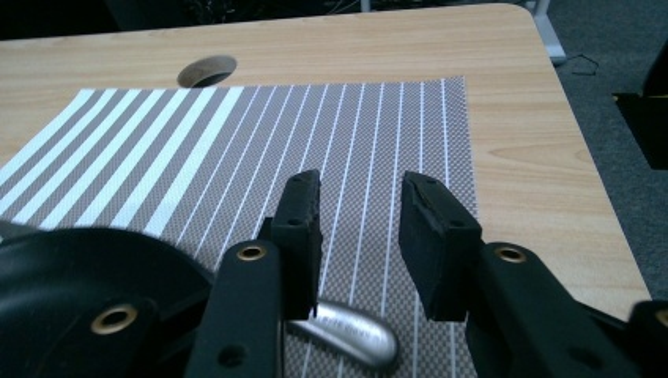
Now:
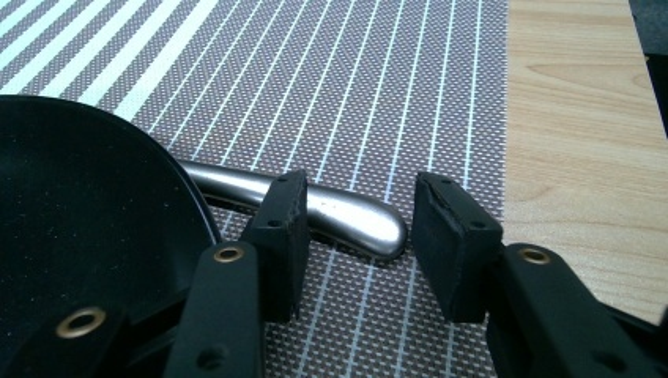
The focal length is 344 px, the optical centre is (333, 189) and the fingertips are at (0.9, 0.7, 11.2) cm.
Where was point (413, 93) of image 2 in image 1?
[398, 172]
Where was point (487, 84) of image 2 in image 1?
[457, 161]
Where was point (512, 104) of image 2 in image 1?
[480, 186]
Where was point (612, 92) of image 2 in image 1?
[561, 167]
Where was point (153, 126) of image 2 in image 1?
[181, 235]
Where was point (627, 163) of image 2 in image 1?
[582, 229]
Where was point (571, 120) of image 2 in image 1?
[531, 195]
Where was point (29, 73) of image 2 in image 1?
[71, 198]
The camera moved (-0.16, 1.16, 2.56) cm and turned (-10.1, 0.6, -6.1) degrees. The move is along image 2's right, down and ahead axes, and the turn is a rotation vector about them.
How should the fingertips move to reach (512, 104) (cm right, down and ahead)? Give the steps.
Match in image 1: (480, 186)
Lens distortion: small
Corrected for the turn = (480, 186) rotated by (10.1, -0.6, 6.1) degrees = (480, 141)
Parallax in y = 141 - 104 = 37 px
Pixels from centre = 141 - 189 = -48 px
Depth = (focal length * move down - pixels from centre * move ahead) / parallax = (344 * 1.16 - (-48) * 2.56) / 37 = (399.04 - (-122.88)) / 37 = 521.92 / 37 = 14.1 cm
Right of the camera = (x - centre x) * depth / focal length = (512 - 333) * 14.1 / 344 = 7.3 cm
Down from the camera = (y - centre y) * depth / focal length = (104 - 189) * 14.1 / 344 = -3.5 cm
From the fingertips = (right, down, depth) - fingertips = (7.3, -3.5, 14.1) - (0.9, 0.7, 11.2) = (6.4, -4.2, 2.9) cm
Is that point where the fingertips would close? no
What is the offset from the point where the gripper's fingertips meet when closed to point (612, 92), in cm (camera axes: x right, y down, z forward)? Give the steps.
Match in image 1: (561, 167)
Lens distortion: small
Corrected for the turn = (561, 167) rotated by (10.1, -0.6, 6.1) degrees = (565, 130)
Parallax in x = 565 - 612 = -47 px
Pixels from centre = 565 - 333 = 232 px
Depth = (focal length * move right - pixels from centre * move ahead) / parallax = (344 * (-0.16) - 232 * 2.56) / (-47) = (-55.04 - 593.92) / (-47) = -648.96 / (-47) = 13.8 cm
Right of the camera: about 11.3 cm
Down from the camera: about -4.0 cm
From the fingertips = (right, down, depth) - fingertips = (11.3, -4.0, 13.8) - (0.9, 0.7, 11.2) = (10.4, -4.7, 2.6) cm
Is that point where the fingertips would close? no
